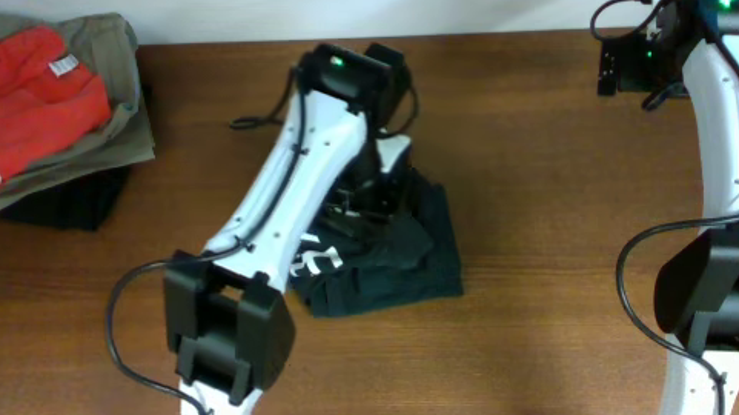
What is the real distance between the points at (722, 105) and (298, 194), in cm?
36.0
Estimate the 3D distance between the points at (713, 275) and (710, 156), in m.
0.11
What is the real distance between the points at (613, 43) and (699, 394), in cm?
41.8
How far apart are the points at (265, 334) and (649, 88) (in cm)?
53.2
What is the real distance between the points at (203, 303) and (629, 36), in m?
0.56
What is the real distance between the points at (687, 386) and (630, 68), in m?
0.37
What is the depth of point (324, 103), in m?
0.59
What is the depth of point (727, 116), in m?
0.58
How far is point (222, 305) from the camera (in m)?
0.59
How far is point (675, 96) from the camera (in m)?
0.80
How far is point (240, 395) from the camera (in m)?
0.58
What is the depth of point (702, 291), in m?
0.56
